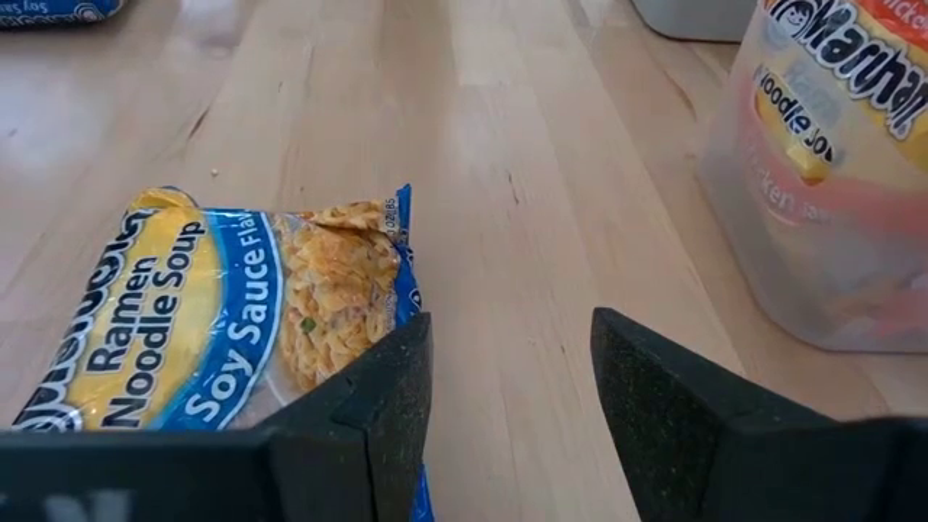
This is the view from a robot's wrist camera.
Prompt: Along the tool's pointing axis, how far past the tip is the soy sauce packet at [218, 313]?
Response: 3.1 centimeters

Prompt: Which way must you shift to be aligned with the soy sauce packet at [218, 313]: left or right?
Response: Left

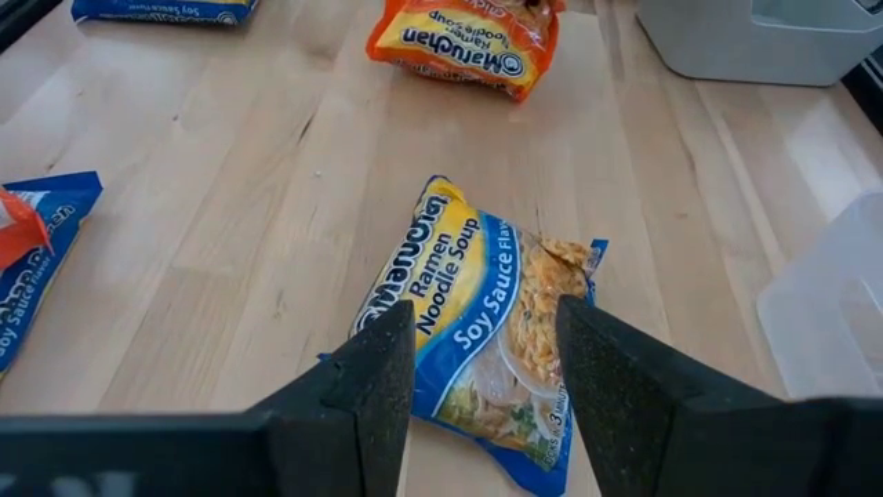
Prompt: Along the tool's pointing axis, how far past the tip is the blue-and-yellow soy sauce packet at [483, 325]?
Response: 8.8 centimeters

